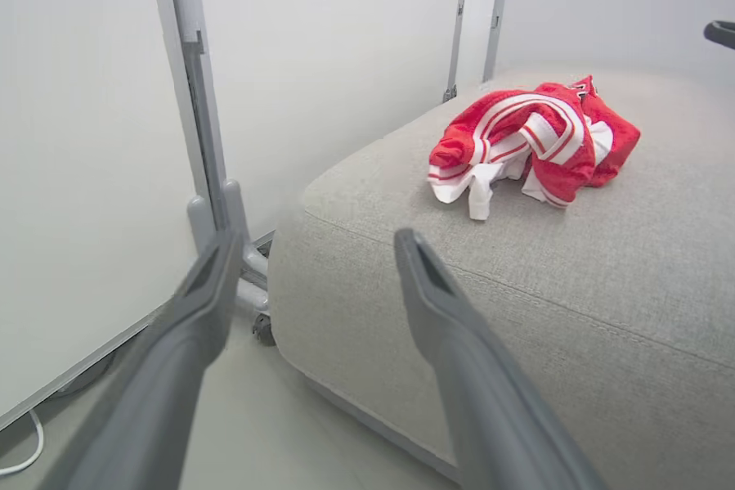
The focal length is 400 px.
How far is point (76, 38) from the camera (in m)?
0.480
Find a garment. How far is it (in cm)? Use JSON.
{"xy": [547, 135], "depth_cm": 34.4}
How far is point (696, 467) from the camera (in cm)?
25.5
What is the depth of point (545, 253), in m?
0.335
